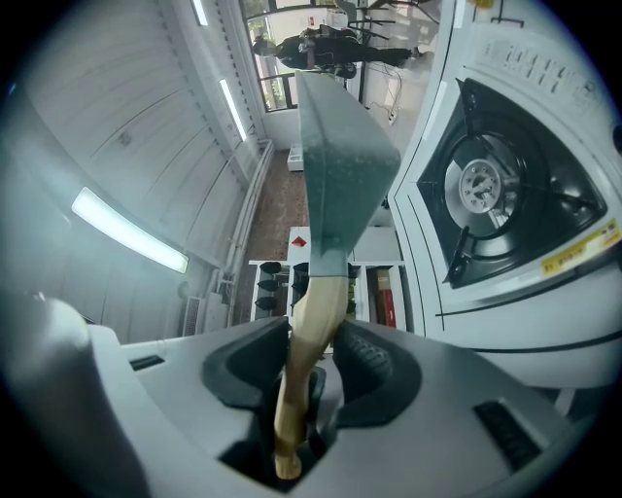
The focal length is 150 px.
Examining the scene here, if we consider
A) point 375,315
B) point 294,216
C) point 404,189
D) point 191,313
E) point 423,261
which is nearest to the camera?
point 423,261

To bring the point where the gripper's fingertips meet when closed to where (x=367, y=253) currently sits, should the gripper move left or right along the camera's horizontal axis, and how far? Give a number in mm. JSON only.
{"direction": "right", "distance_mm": 713}

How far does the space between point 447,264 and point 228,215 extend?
3094 mm

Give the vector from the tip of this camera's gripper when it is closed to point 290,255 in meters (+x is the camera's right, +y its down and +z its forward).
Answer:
(-0.263, 0.053, 1.720)

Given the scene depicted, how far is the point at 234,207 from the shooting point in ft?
9.134

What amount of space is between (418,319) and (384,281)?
152.2 cm

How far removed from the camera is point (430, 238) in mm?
319

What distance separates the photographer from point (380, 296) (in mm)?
1707

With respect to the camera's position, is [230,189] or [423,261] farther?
[230,189]

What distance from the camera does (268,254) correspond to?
253.0 cm

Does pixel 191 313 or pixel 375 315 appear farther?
pixel 375 315

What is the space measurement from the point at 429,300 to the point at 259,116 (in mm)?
4682

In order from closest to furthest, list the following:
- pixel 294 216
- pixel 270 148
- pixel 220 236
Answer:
1. pixel 220 236
2. pixel 294 216
3. pixel 270 148

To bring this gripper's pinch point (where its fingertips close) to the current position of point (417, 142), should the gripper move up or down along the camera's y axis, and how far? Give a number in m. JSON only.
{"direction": "up", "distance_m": 0.340}

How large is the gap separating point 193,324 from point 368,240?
8.015ft

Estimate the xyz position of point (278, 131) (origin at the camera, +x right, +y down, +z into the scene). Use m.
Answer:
(-0.908, -3.158, 3.369)

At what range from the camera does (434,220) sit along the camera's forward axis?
215 millimetres

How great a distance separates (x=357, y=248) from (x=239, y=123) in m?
2.894

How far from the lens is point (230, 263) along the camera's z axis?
2.111 metres

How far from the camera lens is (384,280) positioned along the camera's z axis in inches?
67.64

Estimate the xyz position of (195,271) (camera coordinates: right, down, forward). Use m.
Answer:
(-1.656, 0.358, 1.766)

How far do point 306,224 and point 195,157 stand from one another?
2151 millimetres

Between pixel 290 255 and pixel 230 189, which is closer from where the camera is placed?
pixel 290 255

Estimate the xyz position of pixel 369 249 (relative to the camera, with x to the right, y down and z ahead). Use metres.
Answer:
(0.740, 0.033, 1.789)

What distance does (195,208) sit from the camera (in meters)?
1.774

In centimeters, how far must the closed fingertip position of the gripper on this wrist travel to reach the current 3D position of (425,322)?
39.9

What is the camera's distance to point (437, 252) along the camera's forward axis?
291 mm
